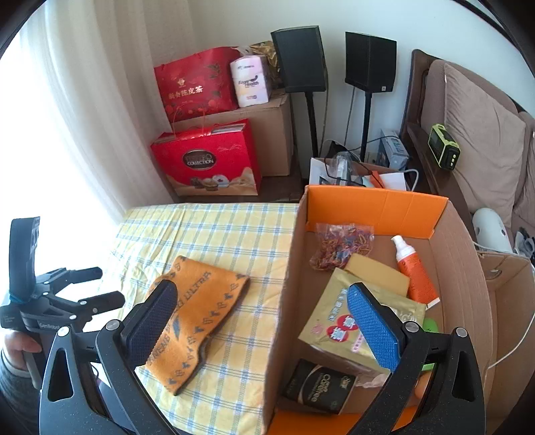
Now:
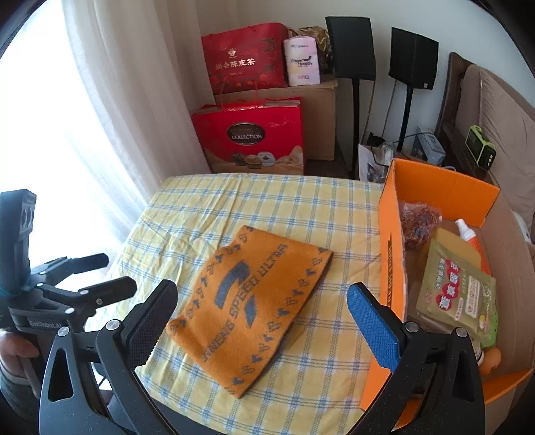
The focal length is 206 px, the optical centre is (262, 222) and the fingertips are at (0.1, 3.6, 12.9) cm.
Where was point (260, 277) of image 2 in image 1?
[185, 301]
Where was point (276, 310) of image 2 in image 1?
[194, 327]
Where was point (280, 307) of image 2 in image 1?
[197, 325]
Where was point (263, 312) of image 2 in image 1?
[184, 329]
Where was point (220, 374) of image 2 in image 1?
[161, 376]
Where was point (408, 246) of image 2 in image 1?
[328, 269]
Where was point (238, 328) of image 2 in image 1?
[172, 340]
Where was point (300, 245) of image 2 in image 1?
[221, 272]
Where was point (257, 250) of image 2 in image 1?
[187, 277]
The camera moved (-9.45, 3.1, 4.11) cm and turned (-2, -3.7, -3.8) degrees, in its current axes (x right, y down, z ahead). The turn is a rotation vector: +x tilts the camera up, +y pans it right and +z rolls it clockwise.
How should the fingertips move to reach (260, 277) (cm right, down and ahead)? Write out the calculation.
In image 1: (185, 301)
Lens distortion: too large to triangulate
Depth: about 22.8 cm
Right of the camera: about -0.2 cm
Down from the camera: about 6.3 cm
Offset = (right, down, depth) - fingertips = (-0.2, 6.3, 22.8) - (0.1, 3.6, 12.9) = (-0.3, 2.7, 9.9) cm
Between the fingers? no
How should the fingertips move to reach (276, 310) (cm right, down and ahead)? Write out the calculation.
In image 1: (194, 327)
Lens distortion: too large to triangulate
Depth: about 19.6 cm
Right of the camera: about 1.5 cm
Down from the camera: about 8.9 cm
Offset = (right, down, depth) - fingertips = (1.5, 8.9, 19.6) - (0.1, 3.6, 12.9) = (1.4, 5.3, 6.7) cm
Between the fingers? no
